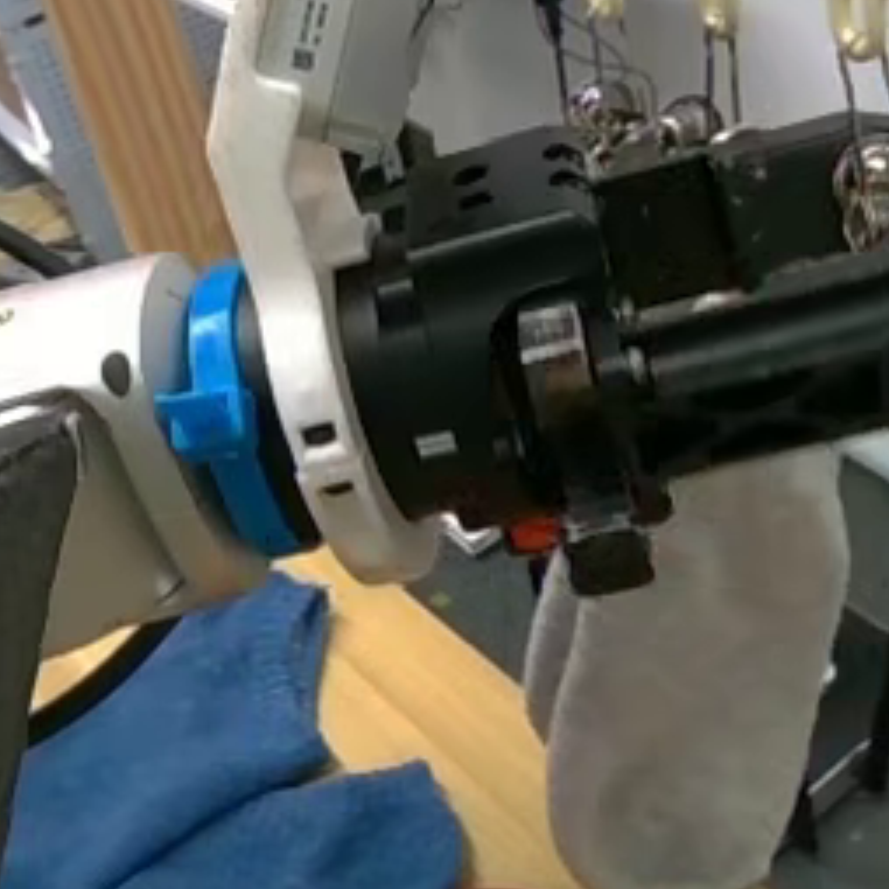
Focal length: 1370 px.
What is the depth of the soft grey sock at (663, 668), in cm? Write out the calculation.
Real size ≈ 7.2 cm
Edge pixels: (534, 639), (817, 703)
Size in the image = √((817 − 534)² + (703 − 639)²) = 290 px
Distance = focal length × real size ÷ size in the image = 1370 × 7.2 ÷ 290 = 34.0 cm
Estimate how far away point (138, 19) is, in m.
0.525
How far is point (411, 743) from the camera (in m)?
0.429
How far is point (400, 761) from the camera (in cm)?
42.4
